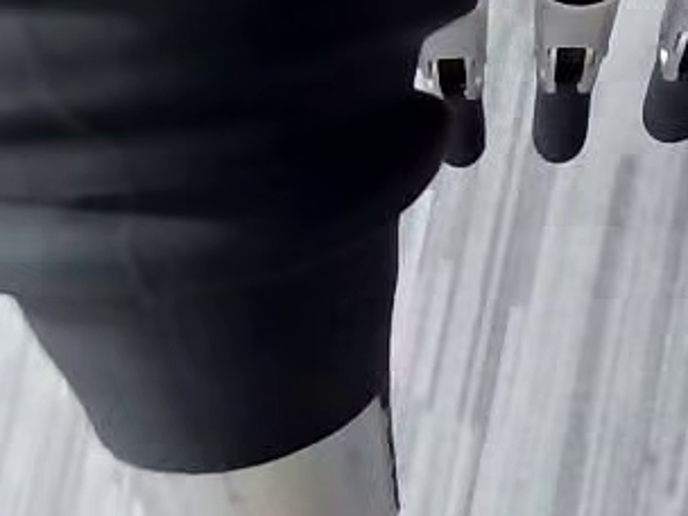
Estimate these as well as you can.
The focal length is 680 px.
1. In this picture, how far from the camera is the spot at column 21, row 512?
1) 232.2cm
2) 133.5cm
2
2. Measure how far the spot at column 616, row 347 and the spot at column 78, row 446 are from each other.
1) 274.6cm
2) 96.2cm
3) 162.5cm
2
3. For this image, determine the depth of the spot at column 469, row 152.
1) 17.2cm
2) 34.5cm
1
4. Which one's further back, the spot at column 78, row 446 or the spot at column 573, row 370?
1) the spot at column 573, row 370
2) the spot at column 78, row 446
2
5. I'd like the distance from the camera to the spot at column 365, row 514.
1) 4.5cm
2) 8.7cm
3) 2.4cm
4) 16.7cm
2
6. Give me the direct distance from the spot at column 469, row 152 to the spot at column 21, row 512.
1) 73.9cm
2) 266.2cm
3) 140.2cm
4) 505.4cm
3
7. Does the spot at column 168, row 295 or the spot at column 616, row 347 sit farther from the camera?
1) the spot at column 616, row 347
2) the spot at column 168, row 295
1
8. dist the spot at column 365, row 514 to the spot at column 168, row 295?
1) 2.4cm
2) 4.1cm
2
